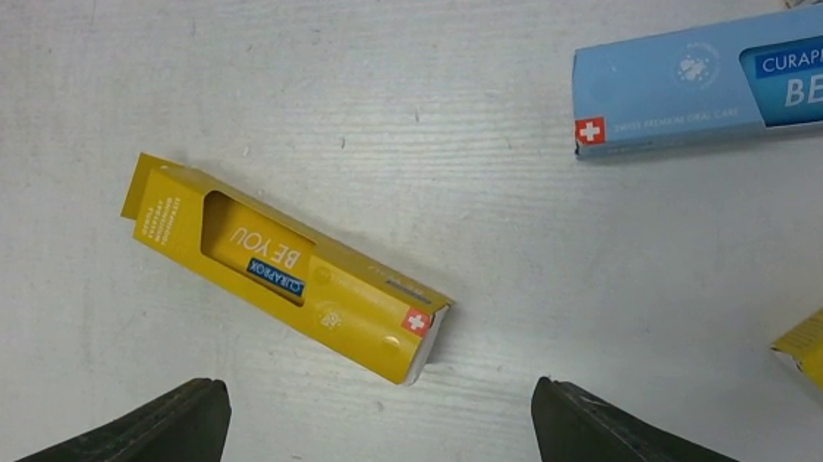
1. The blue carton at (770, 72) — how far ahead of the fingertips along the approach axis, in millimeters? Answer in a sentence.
The approach-axis offset between the TCP and the blue carton at (770, 72) is 109 millimeters.
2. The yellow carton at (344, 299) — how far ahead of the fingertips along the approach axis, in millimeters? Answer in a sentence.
The approach-axis offset between the TCP and the yellow carton at (344, 299) is 85 millimeters.
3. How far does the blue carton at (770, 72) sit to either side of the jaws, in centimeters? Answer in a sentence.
Taken left-right from the claw, the blue carton at (770, 72) is located 13.9 centimeters to the right.
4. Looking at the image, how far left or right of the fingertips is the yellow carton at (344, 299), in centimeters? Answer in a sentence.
The TCP must translate sideways to align with the yellow carton at (344, 299), by 1.3 centimeters to the left.
